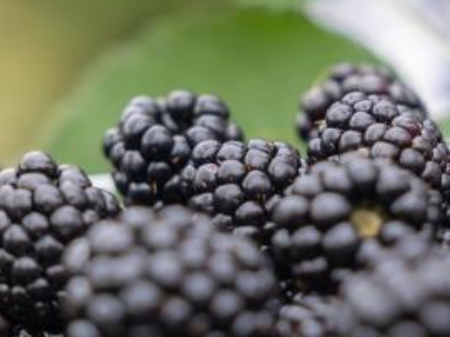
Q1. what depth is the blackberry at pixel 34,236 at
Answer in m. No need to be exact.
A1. 0.22 m

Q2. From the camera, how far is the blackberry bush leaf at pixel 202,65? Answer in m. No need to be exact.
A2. 0.33 m

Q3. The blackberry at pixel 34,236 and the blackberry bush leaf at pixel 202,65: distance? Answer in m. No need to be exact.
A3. 0.11 m

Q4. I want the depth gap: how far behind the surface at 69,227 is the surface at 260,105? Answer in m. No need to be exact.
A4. 0.09 m

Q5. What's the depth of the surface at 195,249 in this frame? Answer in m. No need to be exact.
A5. 0.21 m

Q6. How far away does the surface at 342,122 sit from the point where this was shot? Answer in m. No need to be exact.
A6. 0.24 m

